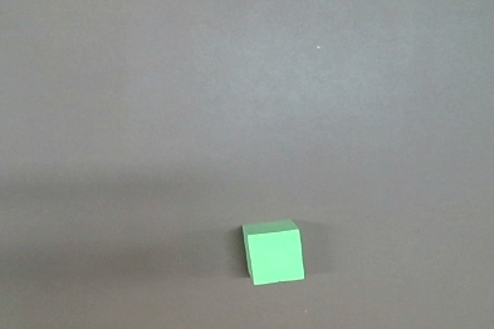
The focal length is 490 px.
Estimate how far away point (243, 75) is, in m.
0.574
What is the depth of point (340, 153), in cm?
58.8
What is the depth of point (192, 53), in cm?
56.9
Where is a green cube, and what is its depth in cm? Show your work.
Pixel: (273, 246)
Edges: (247, 255), (301, 248)
Apparent size = sqrt((301 - 247)^2 + (255 - 248)^2) = 54 px
Real size ≈ 6.1 cm
Distance = focal length * real size / apparent size = 490 * 6.1 / 54 = 55.4 cm
